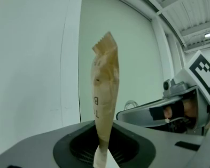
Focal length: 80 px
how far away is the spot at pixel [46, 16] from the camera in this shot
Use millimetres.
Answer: 318mm.
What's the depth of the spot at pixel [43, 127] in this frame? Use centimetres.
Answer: 30cm.
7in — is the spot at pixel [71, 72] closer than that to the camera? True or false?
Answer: False.
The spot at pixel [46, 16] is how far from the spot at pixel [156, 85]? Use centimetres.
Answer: 146cm.
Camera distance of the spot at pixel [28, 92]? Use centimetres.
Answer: 28cm.
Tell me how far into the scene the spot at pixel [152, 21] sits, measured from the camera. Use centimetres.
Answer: 140cm.
